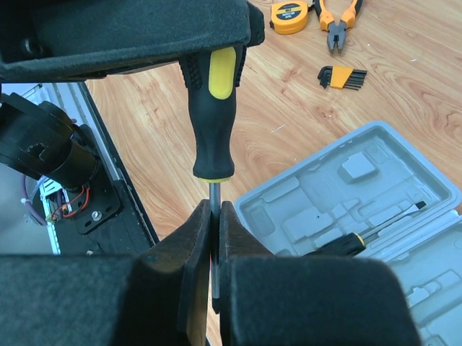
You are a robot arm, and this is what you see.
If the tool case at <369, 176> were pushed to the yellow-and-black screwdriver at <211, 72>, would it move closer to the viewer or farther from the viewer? closer
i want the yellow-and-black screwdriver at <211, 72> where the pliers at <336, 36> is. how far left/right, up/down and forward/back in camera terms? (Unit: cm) right by 16.3 centimeters, up by 16.3 centimeters, forward by 31.1 centimeters
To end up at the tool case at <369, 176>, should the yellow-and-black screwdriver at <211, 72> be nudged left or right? right
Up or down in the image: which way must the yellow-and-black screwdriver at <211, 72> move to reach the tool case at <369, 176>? down
